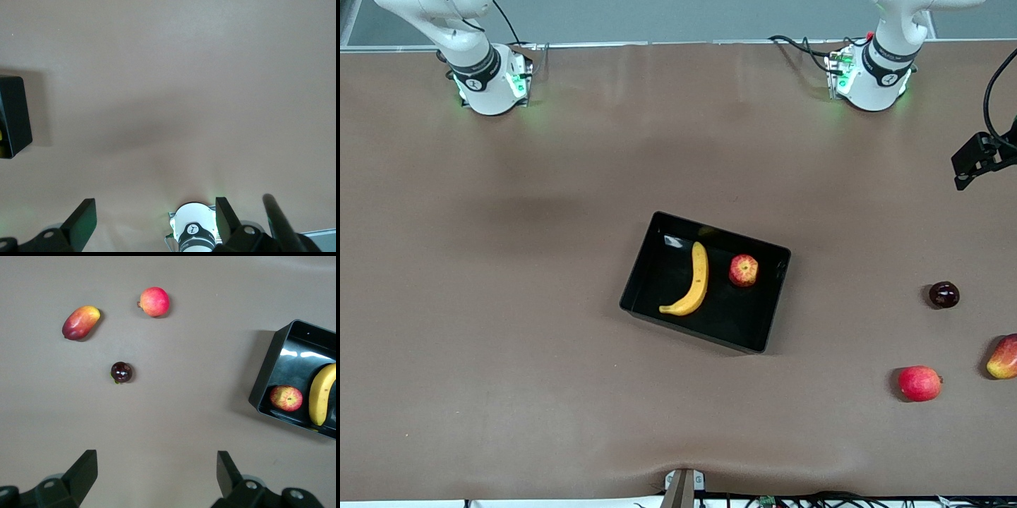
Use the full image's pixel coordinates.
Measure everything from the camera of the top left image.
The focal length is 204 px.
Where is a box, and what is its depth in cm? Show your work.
Pixel: (13, 115)
Edges: (16, 76), (16, 154)
Apparent size = 154 - 76 = 78 px
Actual size: about 23.5 cm
Distance = focal length * actual size / apparent size = 204 * 23.5 / 78 = 61.5 cm
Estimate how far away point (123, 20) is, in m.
0.553
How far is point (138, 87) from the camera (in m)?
0.614
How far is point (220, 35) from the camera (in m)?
0.555
